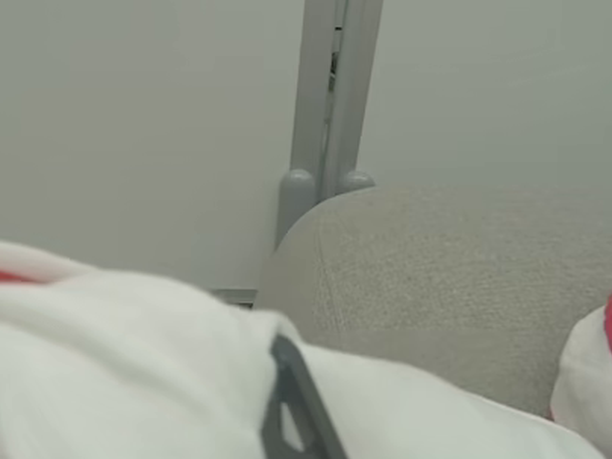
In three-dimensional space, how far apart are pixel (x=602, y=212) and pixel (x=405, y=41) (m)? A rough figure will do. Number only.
0.36
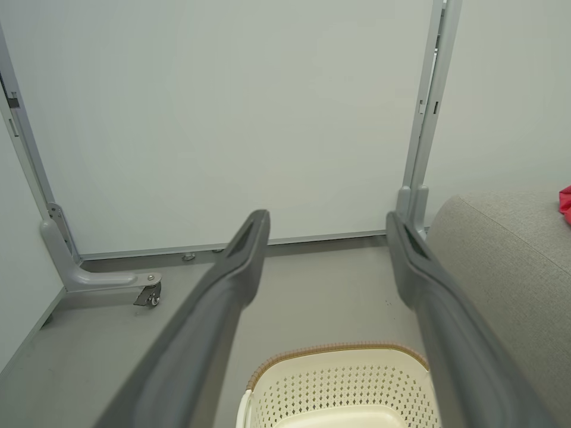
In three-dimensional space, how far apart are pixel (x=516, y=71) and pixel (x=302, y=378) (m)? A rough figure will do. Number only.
0.99
